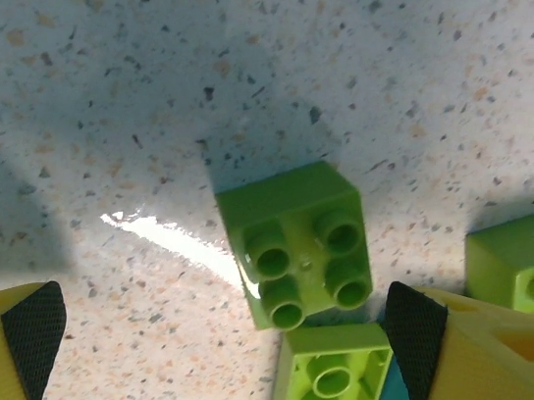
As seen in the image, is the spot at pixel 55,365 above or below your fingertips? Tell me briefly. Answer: In the image, the spot at pixel 55,365 is below the fingertips.
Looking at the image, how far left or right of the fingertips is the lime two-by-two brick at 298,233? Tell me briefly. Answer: Taken left-right from the claw, the lime two-by-two brick at 298,233 is located 1.7 centimetres right.
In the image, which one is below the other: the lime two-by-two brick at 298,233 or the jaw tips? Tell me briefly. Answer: In the image, the jaw tips are below the lime two-by-two brick at 298,233.
